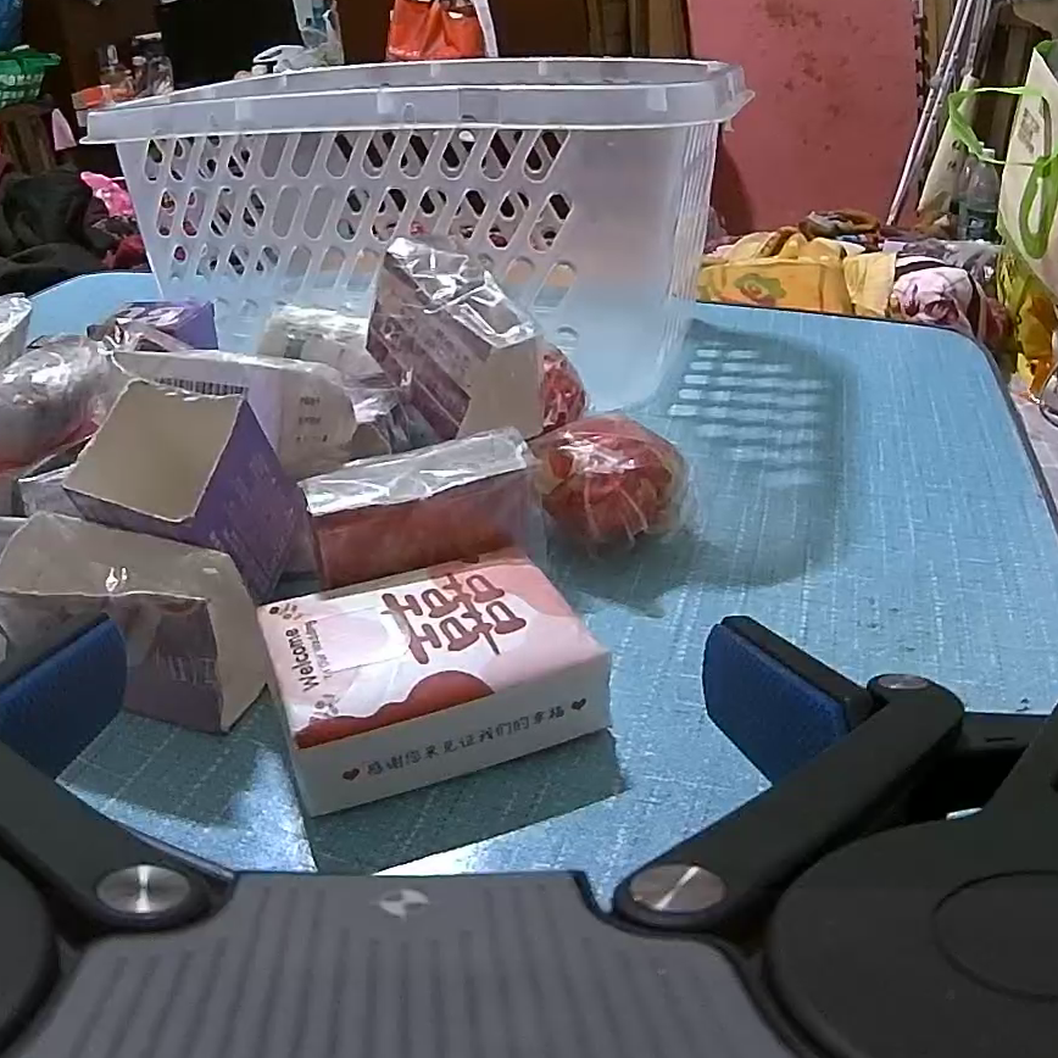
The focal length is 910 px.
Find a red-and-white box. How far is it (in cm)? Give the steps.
Position in the image: (438, 672)
Endpoints: (282, 713), (597, 641)
Size in the image = √((597 − 282)² + (713 − 641)²) = 323 px
True size ≈ 6.9 cm
Depth = focal length × true size / size in the image = 910 × 6.9 / 323 = 19.4 cm
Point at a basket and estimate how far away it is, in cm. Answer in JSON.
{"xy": [566, 172], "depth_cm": 30.7}
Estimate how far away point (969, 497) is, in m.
0.275
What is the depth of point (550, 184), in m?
0.313
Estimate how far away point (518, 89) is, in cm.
29.2
